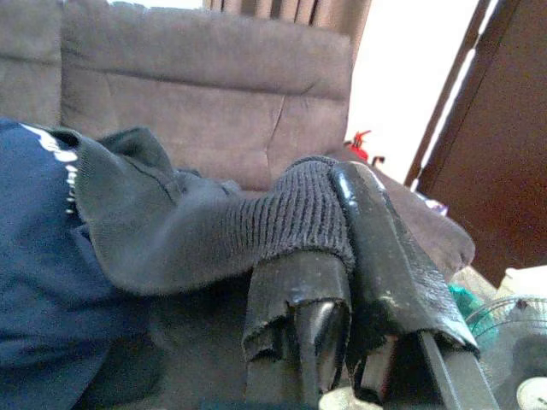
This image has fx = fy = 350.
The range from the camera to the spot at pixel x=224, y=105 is 101.1 cm.
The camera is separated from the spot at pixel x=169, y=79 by 96.1 cm.
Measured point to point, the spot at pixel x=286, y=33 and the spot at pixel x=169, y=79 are 38.0 cm apart.
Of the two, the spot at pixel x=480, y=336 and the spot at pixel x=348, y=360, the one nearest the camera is the spot at pixel x=348, y=360.
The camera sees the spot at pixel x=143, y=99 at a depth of 93.9 cm.
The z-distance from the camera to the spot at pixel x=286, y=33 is 104.3 cm.
